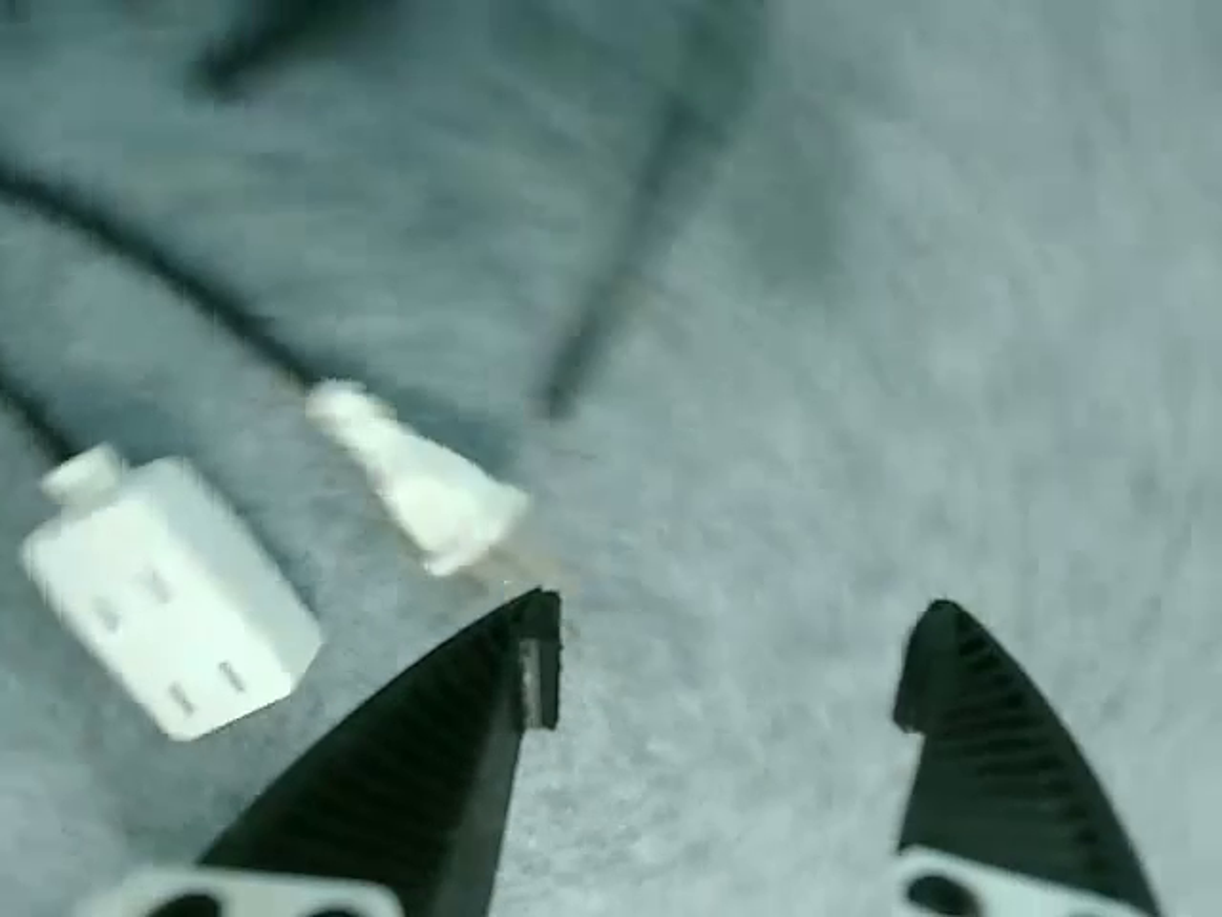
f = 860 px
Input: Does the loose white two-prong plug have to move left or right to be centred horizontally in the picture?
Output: Right.
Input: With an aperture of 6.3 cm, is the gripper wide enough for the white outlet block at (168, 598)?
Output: Yes.
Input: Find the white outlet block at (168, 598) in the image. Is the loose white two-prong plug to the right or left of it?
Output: Right.
